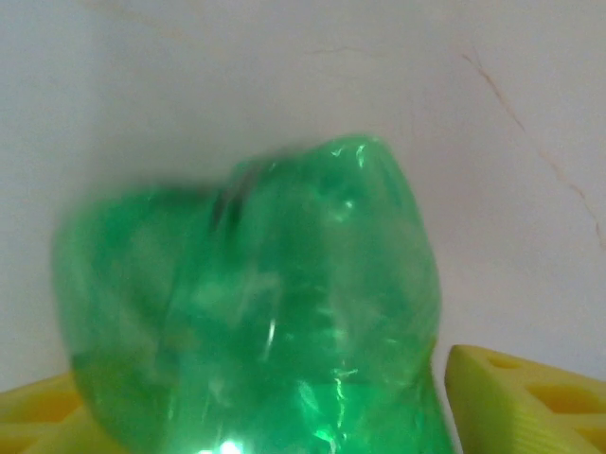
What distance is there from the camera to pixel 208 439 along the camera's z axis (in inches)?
2.86

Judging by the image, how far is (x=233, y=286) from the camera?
0.087m

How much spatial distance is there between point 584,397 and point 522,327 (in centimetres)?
8.1

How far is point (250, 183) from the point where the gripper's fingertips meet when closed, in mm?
48

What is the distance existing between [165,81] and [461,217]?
0.098 metres

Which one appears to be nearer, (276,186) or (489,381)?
(489,381)

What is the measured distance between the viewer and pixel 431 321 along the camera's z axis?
122 millimetres

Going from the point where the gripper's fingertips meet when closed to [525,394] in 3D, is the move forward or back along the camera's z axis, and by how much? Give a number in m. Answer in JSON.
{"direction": "back", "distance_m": 0.028}

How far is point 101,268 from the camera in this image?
0.277ft

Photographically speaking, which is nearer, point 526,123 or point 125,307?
point 125,307

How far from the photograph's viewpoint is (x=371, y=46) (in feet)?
0.344

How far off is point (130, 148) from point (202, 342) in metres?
0.047

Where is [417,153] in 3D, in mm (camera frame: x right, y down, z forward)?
(35, -22, 115)

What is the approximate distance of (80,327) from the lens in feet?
0.273

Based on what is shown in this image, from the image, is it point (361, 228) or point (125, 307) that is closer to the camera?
point (125, 307)

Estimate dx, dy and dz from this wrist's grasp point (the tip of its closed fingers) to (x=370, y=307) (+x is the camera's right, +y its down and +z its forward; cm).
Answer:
(1.6, -1.3, 0.6)

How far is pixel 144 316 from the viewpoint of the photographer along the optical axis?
0.084m

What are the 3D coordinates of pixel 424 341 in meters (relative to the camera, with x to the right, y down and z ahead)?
(0.039, 0.037, 0.119)

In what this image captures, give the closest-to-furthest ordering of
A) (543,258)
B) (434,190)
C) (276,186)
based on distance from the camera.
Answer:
(276,186) → (434,190) → (543,258)

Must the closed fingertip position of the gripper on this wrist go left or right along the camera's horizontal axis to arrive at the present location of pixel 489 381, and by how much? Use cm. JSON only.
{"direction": "right", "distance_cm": 3.6}

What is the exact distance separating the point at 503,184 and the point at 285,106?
0.084 metres

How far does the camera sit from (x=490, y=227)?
13.0cm

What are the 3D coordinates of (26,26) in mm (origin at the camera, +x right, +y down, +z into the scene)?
(-56, -41, 75)

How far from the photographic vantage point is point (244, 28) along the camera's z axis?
3.59 inches

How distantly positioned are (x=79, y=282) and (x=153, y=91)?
4.7 centimetres

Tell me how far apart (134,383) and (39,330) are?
0.086ft

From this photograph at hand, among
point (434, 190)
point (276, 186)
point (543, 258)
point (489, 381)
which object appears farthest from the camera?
point (543, 258)
